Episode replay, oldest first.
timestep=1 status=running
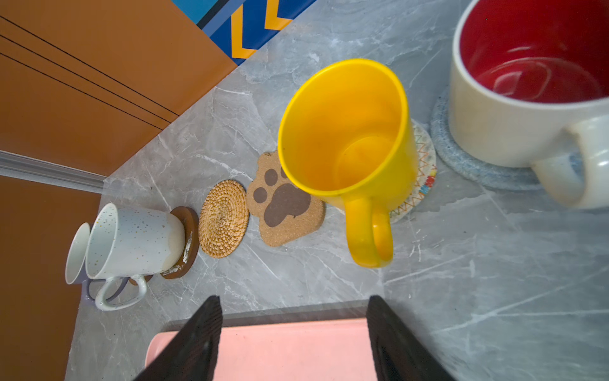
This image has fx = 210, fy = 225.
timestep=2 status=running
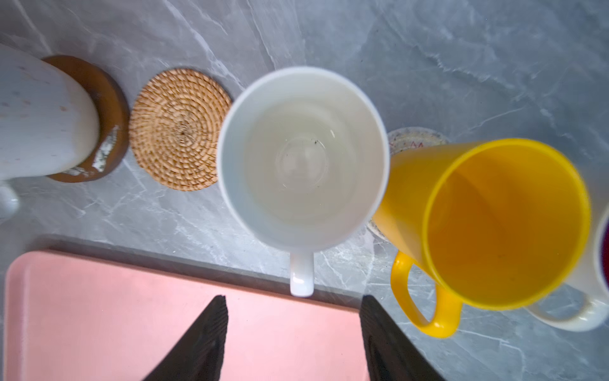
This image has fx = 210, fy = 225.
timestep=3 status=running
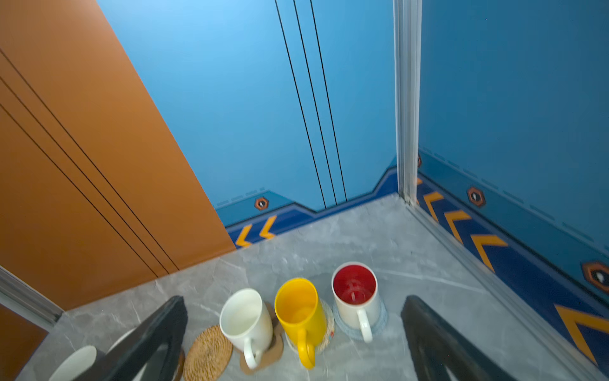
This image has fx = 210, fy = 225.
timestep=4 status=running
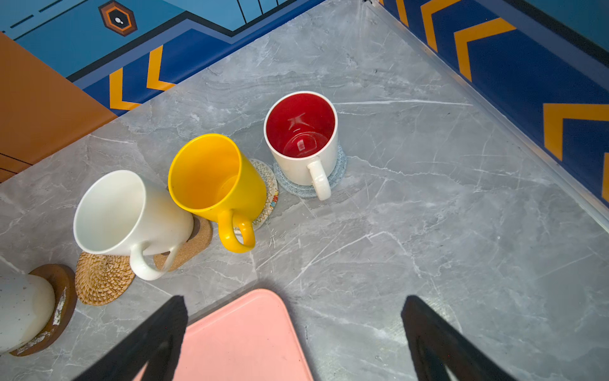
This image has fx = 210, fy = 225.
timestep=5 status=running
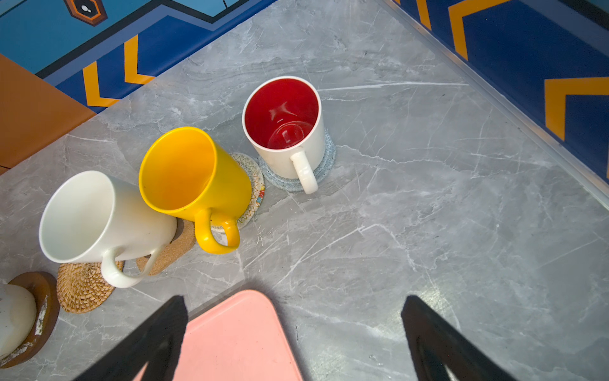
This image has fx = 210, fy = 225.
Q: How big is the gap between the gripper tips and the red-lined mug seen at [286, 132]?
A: I estimate 8.7 inches.
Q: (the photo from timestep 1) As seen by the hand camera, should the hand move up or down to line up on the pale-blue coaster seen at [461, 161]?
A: Up, as the camera sees it.
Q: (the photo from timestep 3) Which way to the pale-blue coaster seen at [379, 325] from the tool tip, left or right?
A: Right.
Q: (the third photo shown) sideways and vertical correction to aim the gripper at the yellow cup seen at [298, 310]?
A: Approximately 0.3 inches to the right and 13.2 inches down.
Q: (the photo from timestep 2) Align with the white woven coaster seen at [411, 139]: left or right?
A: Should be right.
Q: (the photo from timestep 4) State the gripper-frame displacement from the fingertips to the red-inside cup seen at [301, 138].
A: Go 0.4 inches to the right, 0.2 inches up and 9.3 inches forward.
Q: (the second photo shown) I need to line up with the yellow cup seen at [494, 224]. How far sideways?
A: Estimate: 5.4 inches to the right.
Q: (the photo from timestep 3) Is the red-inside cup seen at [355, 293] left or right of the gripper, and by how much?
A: Should be 5.0 inches to the right.
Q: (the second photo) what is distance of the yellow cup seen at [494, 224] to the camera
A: The camera is 5.8 inches from the yellow cup seen at [494, 224].
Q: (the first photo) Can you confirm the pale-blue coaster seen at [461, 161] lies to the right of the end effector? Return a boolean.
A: True
